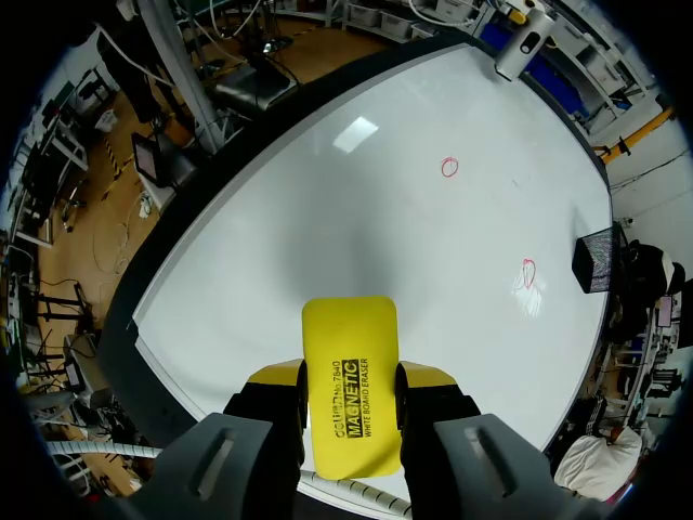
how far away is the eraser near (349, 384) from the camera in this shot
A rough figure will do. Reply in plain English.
9 centimetres, roughly.
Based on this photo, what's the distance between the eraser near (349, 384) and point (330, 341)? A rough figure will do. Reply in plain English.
About 2 centimetres apart.
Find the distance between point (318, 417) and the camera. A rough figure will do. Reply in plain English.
It's about 9 centimetres away.
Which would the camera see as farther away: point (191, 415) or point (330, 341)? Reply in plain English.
That's point (191, 415).
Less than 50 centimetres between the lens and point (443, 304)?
Yep
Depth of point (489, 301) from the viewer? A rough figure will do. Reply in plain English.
Estimated at 20 centimetres.
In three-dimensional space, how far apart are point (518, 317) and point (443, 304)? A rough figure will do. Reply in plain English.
Looks like 11 centimetres.
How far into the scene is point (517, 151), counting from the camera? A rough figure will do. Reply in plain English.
Close to 25 centimetres.
